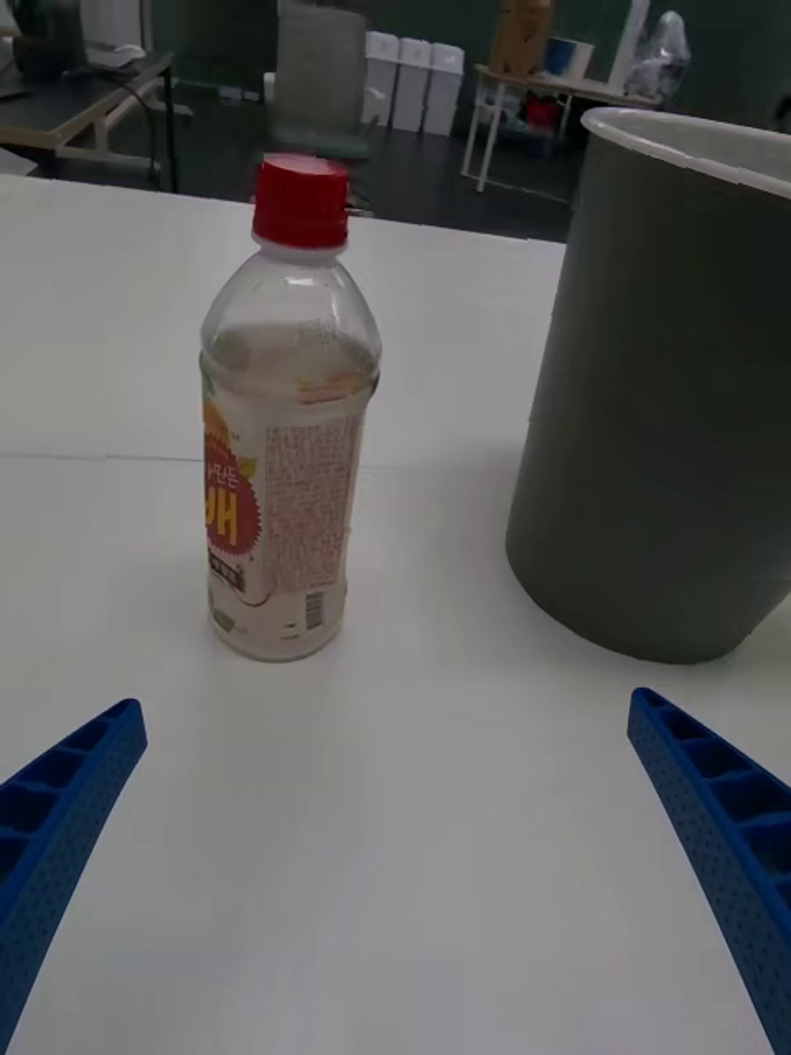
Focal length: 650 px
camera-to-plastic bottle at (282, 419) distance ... 23.0 cm
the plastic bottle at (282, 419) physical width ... 6.1 cm
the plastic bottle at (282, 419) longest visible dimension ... 21.2 cm
